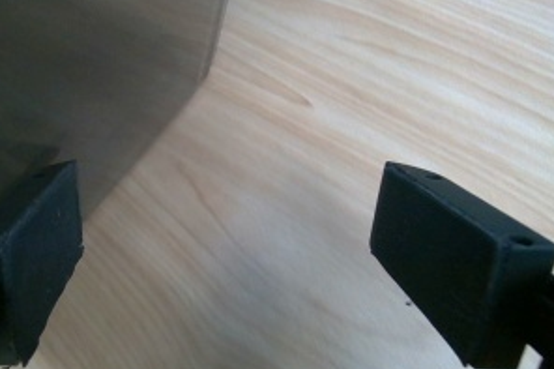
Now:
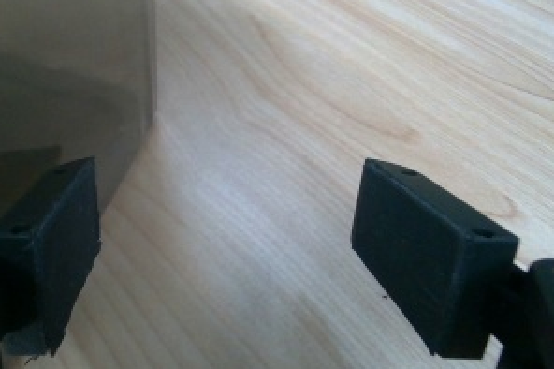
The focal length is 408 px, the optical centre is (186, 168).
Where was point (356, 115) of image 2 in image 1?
[347, 312]
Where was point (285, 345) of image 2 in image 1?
out of view
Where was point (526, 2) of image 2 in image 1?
[480, 88]
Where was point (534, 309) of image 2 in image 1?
on the gripper
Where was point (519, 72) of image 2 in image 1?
[506, 196]
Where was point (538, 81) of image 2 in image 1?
[529, 207]
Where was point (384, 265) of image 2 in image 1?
on the gripper
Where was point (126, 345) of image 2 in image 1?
out of view
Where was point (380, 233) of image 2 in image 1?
on the gripper
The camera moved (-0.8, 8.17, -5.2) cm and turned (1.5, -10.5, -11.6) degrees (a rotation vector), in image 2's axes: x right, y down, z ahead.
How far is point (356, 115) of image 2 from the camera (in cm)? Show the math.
Same point in image 1: (347, 312)
Lens distortion: small
Without the rotation = (347, 312) rotated by (-1.5, 10.5, 11.6) degrees = (405, 378)
Disparity in y = 378 - 115 = 263 px
Pixels from centre = 378 - 168 = 210 px
Depth = (focal length * move down - pixels from centre * move ahead) / disparity = (408 * 8.17 - 210 * (-5.2)) / 263 = (3333.36 - (-1092)) / 263 = 4425.36 / 263 = 16.8 cm
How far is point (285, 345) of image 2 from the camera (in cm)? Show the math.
Same point in image 1: out of view, so can't triangulate
Depth by eye ~ 11.9 cm
